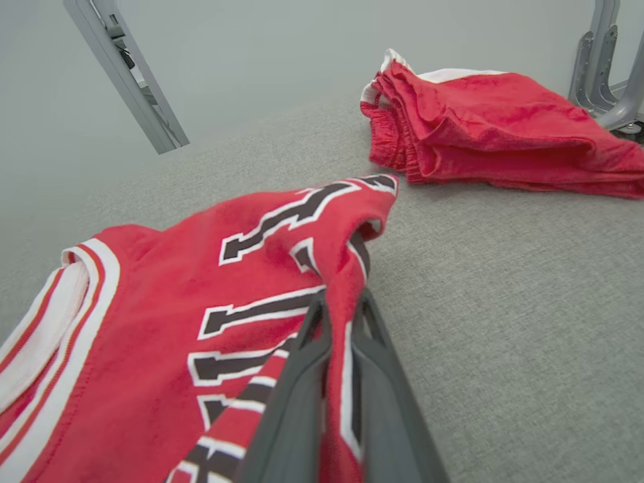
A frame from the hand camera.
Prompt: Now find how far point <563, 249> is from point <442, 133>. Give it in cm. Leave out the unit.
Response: 8.9

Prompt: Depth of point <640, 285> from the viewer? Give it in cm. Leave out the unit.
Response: 13.8

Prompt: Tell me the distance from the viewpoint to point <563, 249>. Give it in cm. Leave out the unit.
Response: 16.3

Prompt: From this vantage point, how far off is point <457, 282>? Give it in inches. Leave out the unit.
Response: 6.6

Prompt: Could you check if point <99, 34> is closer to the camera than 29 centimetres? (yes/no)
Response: no

